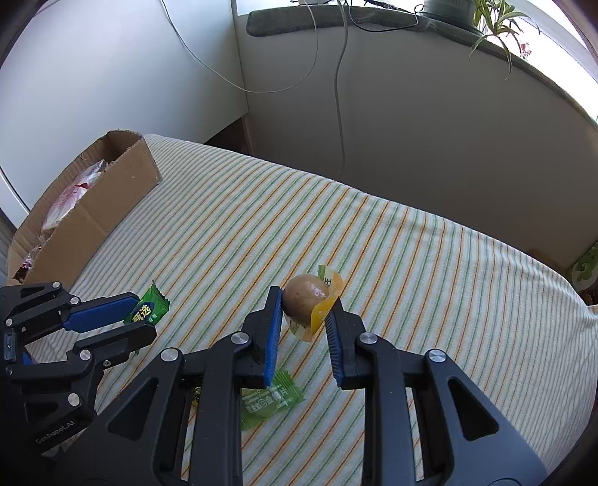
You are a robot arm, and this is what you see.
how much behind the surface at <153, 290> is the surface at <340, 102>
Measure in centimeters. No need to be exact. 33 cm
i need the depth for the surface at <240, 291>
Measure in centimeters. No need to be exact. 16 cm
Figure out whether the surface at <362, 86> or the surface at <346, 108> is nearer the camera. the surface at <362, 86>
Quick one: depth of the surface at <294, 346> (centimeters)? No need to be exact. 13 cm
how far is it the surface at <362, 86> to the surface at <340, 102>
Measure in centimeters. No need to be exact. 7 cm
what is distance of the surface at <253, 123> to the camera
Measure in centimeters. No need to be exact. 64 cm
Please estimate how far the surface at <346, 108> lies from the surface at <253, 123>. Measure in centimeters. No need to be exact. 31 cm
